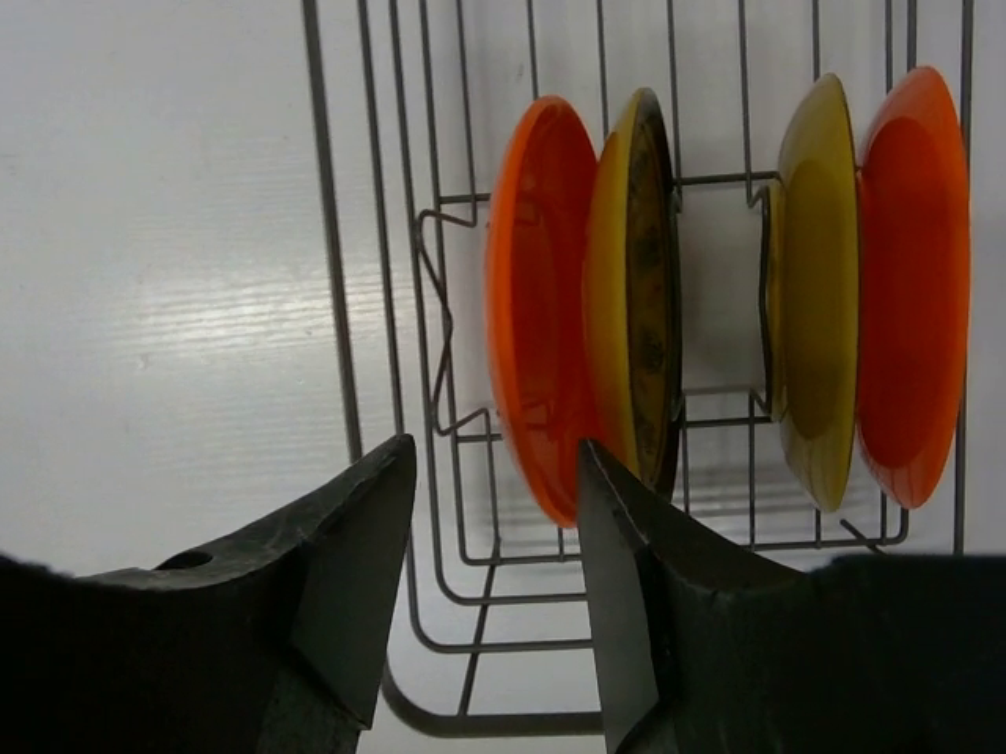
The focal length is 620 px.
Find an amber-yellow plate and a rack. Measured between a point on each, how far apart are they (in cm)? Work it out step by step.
Amber-yellow plate: pixel (811, 281), depth ≈ 17.2 cm
Rack: pixel (448, 431), depth ≈ 30.0 cm
Difference across the image ≈ 12.8 cm
Depth difference = 30.0 − 17.2 = 12.8 cm
Straight-line distance = √(difference across the image² + depth difference²) = √(12.8² + 12.8²) = 18.1 cm
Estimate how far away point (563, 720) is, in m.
0.208
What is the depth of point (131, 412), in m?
0.311
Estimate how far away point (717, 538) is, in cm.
8.7
